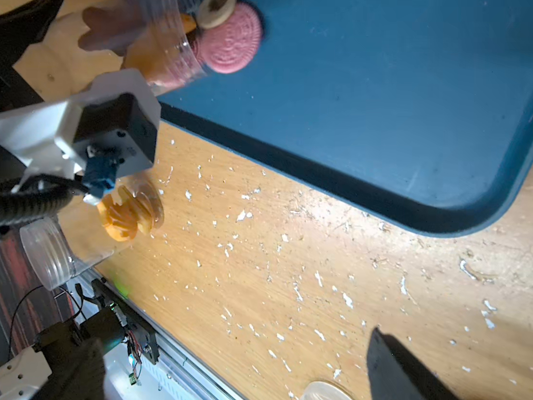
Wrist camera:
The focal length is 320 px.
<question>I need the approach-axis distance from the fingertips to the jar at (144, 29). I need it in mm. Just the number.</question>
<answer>135</answer>
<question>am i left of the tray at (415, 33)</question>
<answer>Yes.</answer>
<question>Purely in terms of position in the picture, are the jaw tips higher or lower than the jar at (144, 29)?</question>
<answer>Lower.</answer>
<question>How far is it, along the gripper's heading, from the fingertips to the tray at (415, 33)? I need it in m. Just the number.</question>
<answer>0.104</answer>
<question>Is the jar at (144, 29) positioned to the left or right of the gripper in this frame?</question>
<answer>left</answer>
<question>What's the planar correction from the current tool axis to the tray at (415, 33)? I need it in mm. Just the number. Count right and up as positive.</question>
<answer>(86, 73)</answer>
